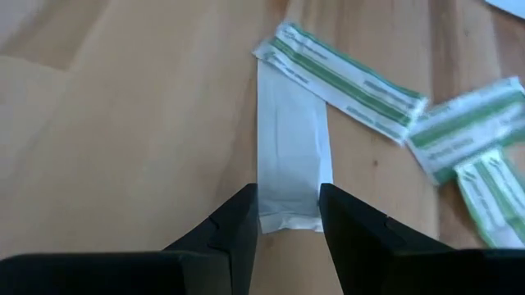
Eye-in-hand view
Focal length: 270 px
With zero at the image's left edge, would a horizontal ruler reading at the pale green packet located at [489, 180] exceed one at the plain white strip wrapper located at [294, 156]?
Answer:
yes
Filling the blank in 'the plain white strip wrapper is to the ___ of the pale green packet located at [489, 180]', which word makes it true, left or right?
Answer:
left
